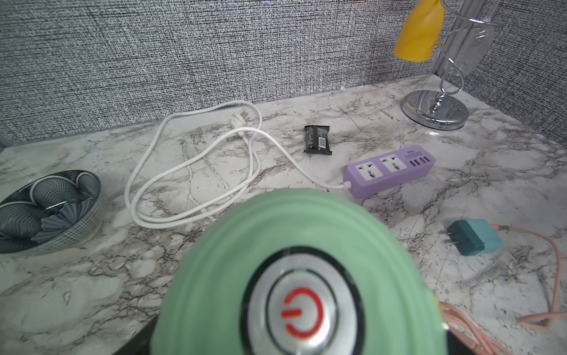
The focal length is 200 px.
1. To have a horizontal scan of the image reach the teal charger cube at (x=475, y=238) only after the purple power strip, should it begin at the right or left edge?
left
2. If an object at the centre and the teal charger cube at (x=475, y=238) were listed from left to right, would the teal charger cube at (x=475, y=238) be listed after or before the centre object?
after
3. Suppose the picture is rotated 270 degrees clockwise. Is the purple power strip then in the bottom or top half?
top
